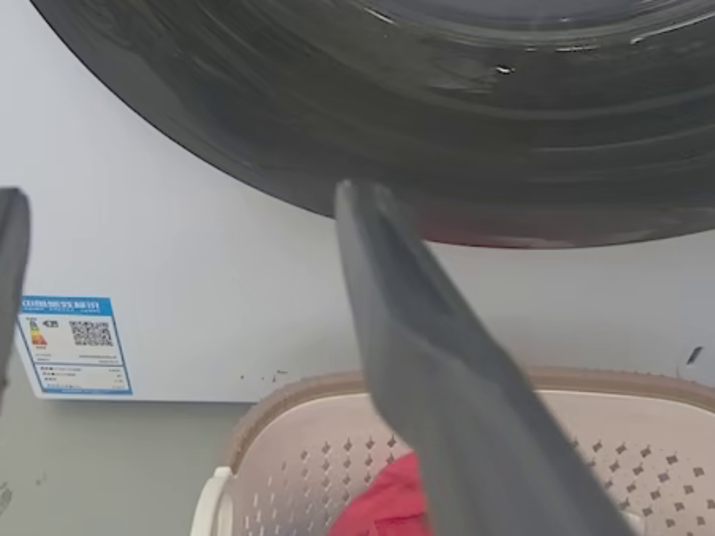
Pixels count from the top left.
Query: Does the washing machine door at 192,33 sit beyond the 200 mm mark from the camera? Format: JSON
Result: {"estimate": true}
Query: Does the spot at 132,70 sit beyond the 100 mm mark from the camera? Format: JSON
Result: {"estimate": true}
Query: Does the spot at 660,144 sit beyond the 270 mm mark from the camera? Format: JSON
Result: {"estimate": true}
Query: Does the spot at 643,386 sit beyond the 900 mm mark from the camera? Format: JSON
Result: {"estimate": false}
Query: Does the spot at 511,203 sit beyond the 200 mm mark from the camera? Format: JSON
Result: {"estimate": true}
Query: Does the spot at 676,313 sit beyond the 1000 mm mark from the camera? Format: JSON
Result: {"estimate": false}
Query: Estimate how far from the lens the spot at 5,24 is. [mm] Format: JSON
Result: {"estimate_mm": 337}
